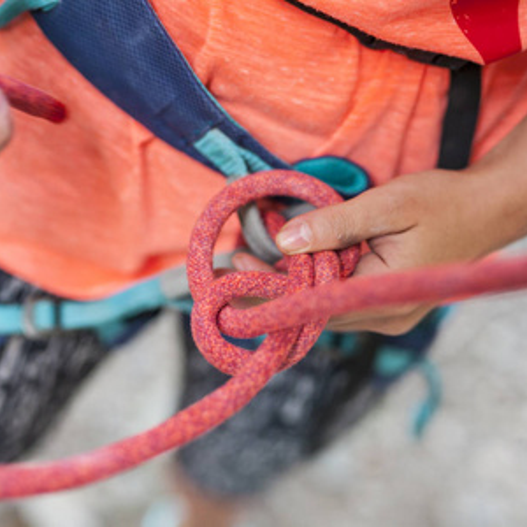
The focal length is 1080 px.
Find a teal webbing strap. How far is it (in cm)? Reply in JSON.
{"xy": [429, 399], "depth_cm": 56.8}
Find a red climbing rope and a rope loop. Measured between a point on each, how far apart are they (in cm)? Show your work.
Red climbing rope: pixel (25, 97), depth ≈ 33.9 cm
Rope loop: pixel (257, 281), depth ≈ 33.4 cm
Difference in the image plane ≈ 9.3 cm
Depth difference = 33.9 - 33.4 = 0.5 cm
Distance = √(difference in the image plane² + depth difference²) = √(9.3² + 0.5²) = 9.3 cm
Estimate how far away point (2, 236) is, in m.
0.421
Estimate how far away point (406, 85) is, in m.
0.360
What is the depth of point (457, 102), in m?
0.367
